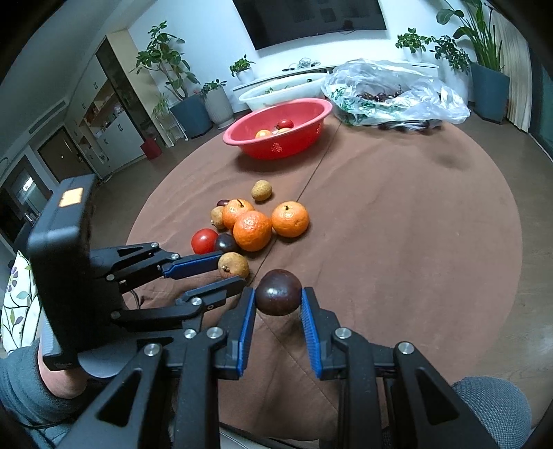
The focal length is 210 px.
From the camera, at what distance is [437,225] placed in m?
0.162

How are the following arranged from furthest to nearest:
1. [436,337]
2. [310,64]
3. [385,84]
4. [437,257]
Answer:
[310,64], [385,84], [437,257], [436,337]

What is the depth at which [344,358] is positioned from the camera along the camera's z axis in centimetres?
6.6

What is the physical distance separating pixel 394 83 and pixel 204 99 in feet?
7.659

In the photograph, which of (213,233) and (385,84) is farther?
(385,84)

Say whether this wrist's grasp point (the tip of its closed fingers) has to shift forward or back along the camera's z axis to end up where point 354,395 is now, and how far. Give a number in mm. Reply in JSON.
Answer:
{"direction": "back", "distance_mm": 83}

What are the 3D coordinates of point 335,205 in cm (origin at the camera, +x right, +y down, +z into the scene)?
(6.3, -3.7, 22.2)

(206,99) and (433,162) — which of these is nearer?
(433,162)

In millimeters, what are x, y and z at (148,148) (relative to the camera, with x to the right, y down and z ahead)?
(-1946, -1375, 2547)

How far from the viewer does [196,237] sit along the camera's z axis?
0.207 meters

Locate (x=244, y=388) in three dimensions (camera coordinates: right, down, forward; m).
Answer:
(-0.026, 0.114, 0.132)

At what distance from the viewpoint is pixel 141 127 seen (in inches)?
98.18

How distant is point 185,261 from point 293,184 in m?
0.170

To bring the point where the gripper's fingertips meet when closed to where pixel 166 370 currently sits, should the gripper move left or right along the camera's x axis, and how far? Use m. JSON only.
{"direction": "left", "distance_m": 0.042}

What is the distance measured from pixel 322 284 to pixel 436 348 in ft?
0.354

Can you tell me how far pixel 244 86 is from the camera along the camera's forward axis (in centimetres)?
175.0

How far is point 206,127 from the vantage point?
2.279 meters

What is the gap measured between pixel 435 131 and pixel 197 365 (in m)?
0.434

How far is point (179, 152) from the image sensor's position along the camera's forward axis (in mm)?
2240

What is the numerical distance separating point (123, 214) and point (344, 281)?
228.5 cm

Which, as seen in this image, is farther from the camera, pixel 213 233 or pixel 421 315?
pixel 213 233

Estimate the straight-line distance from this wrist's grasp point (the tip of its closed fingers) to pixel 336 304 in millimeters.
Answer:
53

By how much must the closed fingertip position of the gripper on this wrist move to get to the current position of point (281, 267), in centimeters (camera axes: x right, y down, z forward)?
(0.2, -1.1, 6.5)

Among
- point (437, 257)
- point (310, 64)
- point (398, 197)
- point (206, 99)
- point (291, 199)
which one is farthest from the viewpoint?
point (206, 99)

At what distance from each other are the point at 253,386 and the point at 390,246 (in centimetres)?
16.2

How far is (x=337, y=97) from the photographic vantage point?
0.308 m

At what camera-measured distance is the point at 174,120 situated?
2304 mm
